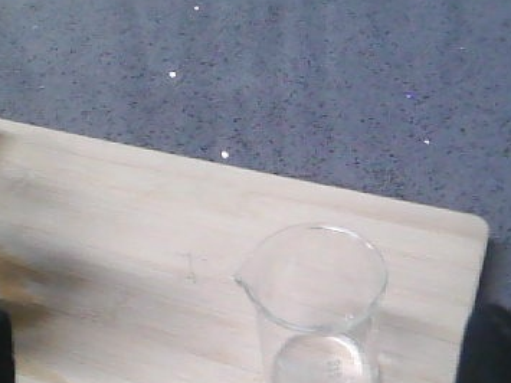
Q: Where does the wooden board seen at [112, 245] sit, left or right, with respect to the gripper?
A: Left.
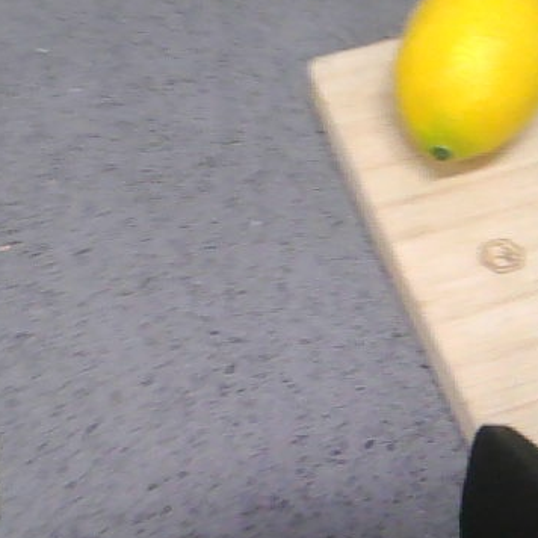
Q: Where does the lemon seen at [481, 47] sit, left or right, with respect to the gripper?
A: Right.
